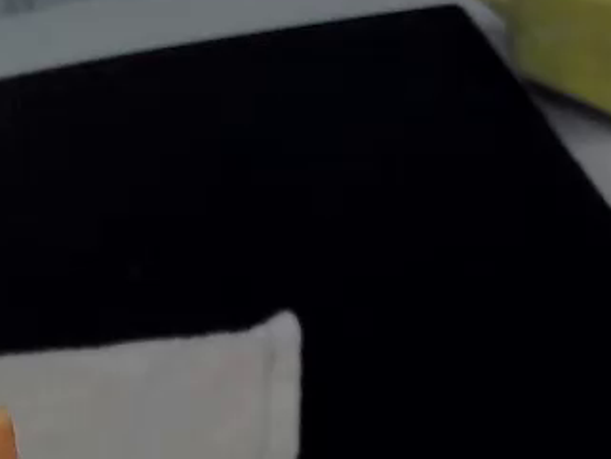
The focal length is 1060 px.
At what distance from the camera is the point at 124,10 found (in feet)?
3.40

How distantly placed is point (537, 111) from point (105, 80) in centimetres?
34.4

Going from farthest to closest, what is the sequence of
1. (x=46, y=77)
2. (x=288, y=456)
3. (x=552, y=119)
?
(x=46, y=77) → (x=552, y=119) → (x=288, y=456)

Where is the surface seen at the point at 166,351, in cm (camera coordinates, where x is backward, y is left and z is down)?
(-47.1, 6.3, 5.5)

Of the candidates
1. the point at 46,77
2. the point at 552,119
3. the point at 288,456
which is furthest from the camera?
the point at 46,77

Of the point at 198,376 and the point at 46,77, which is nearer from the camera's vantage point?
the point at 198,376

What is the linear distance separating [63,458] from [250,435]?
0.258 ft

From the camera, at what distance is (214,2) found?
3.313ft

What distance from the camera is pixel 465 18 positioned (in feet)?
2.79

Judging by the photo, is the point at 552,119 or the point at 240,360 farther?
the point at 552,119

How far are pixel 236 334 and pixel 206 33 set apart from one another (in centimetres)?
50.1

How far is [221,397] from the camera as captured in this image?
436 millimetres

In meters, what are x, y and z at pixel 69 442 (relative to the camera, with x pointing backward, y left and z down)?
(-0.422, 0.100, 0.088)

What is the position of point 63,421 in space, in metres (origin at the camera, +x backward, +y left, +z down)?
(-0.434, 0.105, 0.081)

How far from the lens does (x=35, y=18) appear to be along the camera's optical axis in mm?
1064

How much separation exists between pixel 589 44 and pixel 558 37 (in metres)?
0.03

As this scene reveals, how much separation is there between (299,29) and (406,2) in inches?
4.85

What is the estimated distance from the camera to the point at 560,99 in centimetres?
71.3

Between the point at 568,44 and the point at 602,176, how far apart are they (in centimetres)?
10.9

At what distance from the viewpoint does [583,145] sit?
0.65m

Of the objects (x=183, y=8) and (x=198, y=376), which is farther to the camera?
(x=183, y=8)

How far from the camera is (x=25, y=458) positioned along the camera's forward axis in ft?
1.36

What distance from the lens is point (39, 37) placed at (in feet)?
3.26
